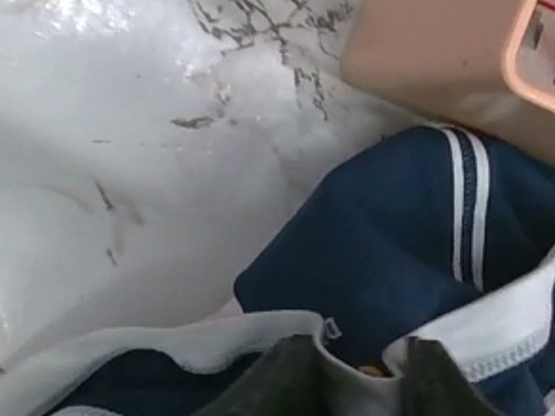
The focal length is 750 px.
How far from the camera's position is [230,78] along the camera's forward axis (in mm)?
191

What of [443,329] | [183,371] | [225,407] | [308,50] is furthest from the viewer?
[308,50]

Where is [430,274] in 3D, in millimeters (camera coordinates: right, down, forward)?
(33, 14, 159)

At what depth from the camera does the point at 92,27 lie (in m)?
0.183

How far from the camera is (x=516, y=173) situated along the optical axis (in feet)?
0.587

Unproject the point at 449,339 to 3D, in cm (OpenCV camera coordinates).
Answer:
(3.6, 2.7, 15.1)

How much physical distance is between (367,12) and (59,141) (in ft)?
0.261

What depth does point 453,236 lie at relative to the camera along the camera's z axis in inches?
6.86

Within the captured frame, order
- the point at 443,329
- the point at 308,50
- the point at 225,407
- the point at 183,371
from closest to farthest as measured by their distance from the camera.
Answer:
the point at 225,407 < the point at 443,329 < the point at 183,371 < the point at 308,50

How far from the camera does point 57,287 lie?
0.622ft

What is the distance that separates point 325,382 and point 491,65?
2.55 inches

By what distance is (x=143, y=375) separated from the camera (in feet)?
0.585

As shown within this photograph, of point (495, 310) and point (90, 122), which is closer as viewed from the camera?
point (495, 310)

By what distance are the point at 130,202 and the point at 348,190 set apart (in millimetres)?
58

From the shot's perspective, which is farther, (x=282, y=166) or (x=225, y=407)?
(x=282, y=166)

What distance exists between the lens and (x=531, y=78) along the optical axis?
189 millimetres

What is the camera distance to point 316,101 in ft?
0.643

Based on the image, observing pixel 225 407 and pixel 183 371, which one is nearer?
pixel 225 407

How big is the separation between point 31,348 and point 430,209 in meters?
0.103

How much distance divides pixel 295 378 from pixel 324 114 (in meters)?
0.092

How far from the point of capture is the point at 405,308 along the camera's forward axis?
151 mm

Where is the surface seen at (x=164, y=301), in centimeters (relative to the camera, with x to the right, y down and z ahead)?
(-2.8, 2.4, 19.5)

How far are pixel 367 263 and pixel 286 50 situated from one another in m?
0.066
